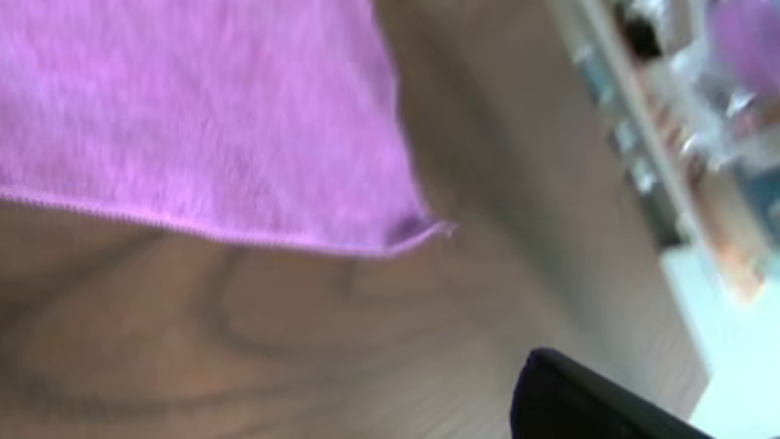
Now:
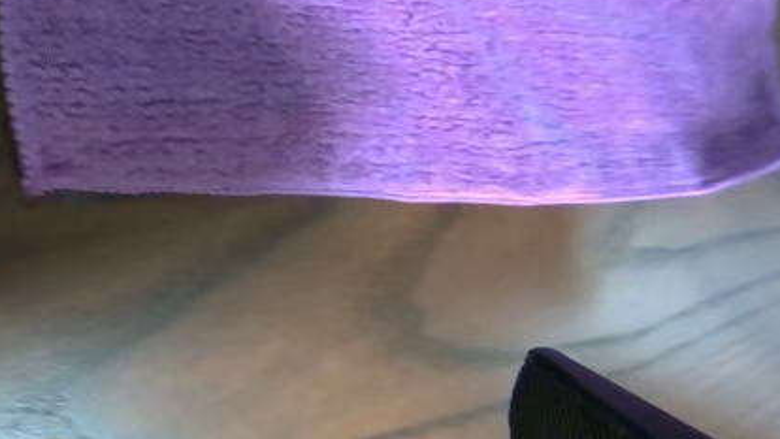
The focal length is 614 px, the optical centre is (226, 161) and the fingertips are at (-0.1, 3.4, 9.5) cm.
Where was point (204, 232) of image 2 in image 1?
[85, 240]
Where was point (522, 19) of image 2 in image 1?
[269, 140]
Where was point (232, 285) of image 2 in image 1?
[106, 274]
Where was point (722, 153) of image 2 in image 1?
[393, 235]
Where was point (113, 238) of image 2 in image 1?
[34, 230]
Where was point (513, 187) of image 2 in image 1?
[274, 231]
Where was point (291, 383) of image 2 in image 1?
[146, 348]
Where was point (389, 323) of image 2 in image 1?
[206, 318]
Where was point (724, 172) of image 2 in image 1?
[394, 241]
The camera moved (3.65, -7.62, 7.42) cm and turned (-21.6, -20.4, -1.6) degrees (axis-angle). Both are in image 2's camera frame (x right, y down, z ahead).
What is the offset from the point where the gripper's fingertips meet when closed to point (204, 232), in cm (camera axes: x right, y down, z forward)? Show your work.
Same point in image 1: (85, 240)
Lens distortion: small
Without the rotation = (85, 240) rotated by (21.6, 20.4, 1.6) degrees = (310, 2)
Parallax in y = 2 - 232 = -230 px
Pixels from centre = 2 - 161 = -159 px
Depth = (focal length × move down - pixels from centre × move ahead) / parallax = (614 × (-7.62) - (-159) × 7.42) / (-230) = (-4678.68 - (-1179.78)) / (-230) = -3498.9 / (-230) = 15.2 cm
Right of the camera = (x - centre x) × depth / focal length = (204 - 226) × 15.2 / 614 = -0.5 cm
Down from the camera = (y - centre y) × depth / focal length = (232 - 161) × 15.2 / 614 = 1.8 cm
From the fingertips = (right, down, depth) - fingertips = (-0.5, 1.8, 15.2) - (-0.1, 3.4, 9.5) = (-0.4, -1.6, 5.7) cm
Between the fingers? no
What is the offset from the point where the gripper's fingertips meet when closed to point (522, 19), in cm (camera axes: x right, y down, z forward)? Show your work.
Same point in image 1: (269, 140)
Lens distortion: small
Without the rotation = (269, 140) rotated by (21.6, 20.4, 1.6) degrees = (528, -120)
Parallax in y = -120 - 19 = -139 px
Pixels from centre = -120 - 161 = -281 px
Depth = (focal length × move down - pixels from centre × move ahead) / parallax = (614 × (-7.62) - (-281) × 7.42) / (-139) = (-4678.68 - (-2085.02)) / (-139) = -2593.66 / (-139) = 18.7 cm
Right of the camera = (x - centre x) × depth / focal length = (522 - 226) × 18.7 / 614 = 9.0 cm
Down from the camera = (y - centre y) × depth / focal length = (19 - 161) × 18.7 / 614 = -4.3 cm
From the fingertips = (right, down, depth) - fingertips = (9.0, -4.3, 18.7) - (-0.1, 3.4, 9.5) = (9.1, -7.7, 9.2) cm
Between the fingers? no
